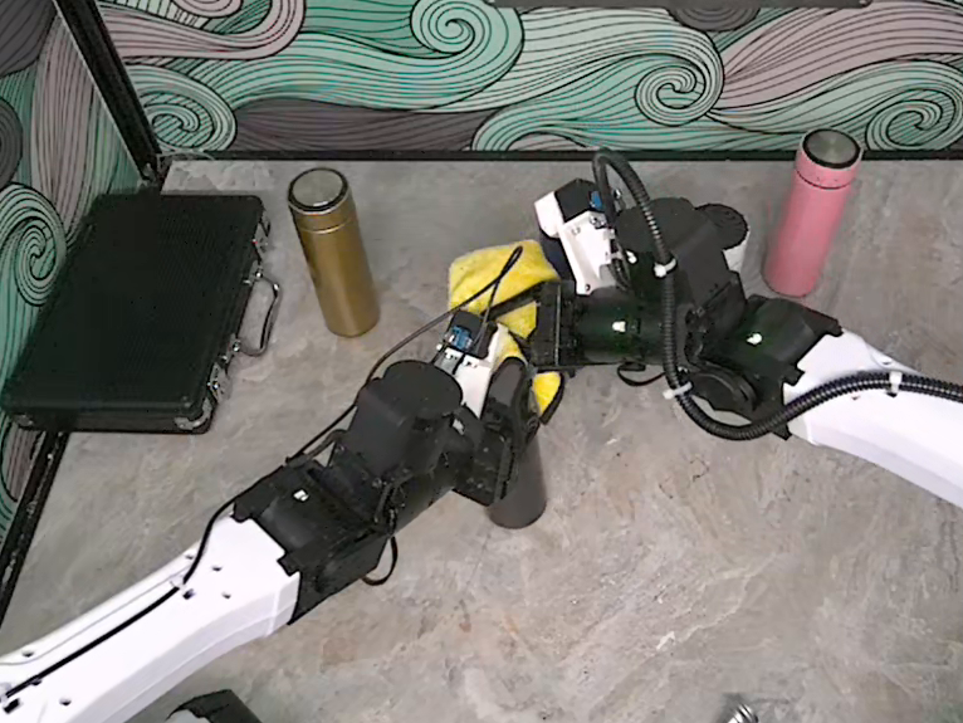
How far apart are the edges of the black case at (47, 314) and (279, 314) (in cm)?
24.6
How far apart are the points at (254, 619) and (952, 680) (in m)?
0.632
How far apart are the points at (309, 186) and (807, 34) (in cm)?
64.5
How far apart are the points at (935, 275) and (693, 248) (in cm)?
63.4
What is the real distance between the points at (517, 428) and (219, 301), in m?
0.453
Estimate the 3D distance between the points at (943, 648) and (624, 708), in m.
0.298
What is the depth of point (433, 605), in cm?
85.9
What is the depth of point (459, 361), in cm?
69.5
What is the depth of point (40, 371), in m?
0.967
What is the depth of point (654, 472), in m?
0.947
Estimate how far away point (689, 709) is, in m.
0.798
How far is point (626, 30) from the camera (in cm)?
113.4
